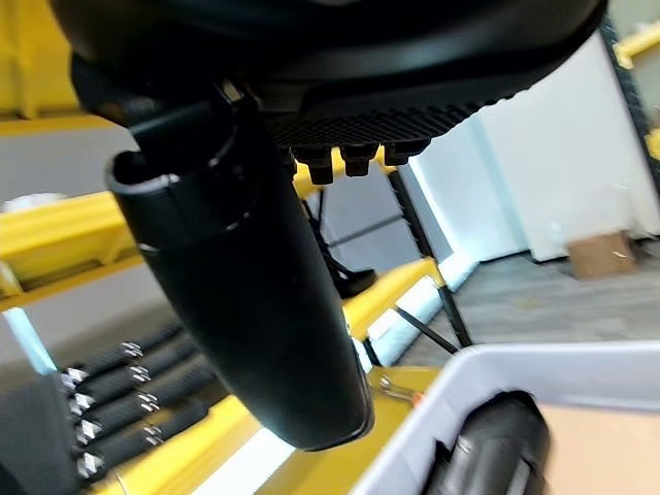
Q1. How far is the point at (107,173) from me, looking through this camera? A rough figure will do.
A1. 2 inches.

Q2. How much deeper does the point at (366,426) sit in the image than the point at (599,21)?
a. 6 inches b. 10 inches c. 2 inches d. 3 inches
A2. c.

Q3. Which sits further from the lens, the point at (646,295) or the point at (627,199)?
a. the point at (627,199) b. the point at (646,295)
A3. a.

Q4. Is the distance from the camera to the point at (304,381) smaller than the distance from the camera to the point at (542,438)?
a. Yes b. No
A4. a.

Q5. what's the real distance the point at (646,295) to the point at (627,199)
a. 19 inches b. 10 inches
A5. a.

Q6. Distance between the point at (366,426) and the point at (599,21) please
a. 2 inches b. 4 inches c. 1 inch
A6. b.

Q7. How far do you reckon the point at (542,438) is from the point at (304,381)?
a. 19 inches b. 4 inches c. 9 inches d. 2 inches
A7. a.

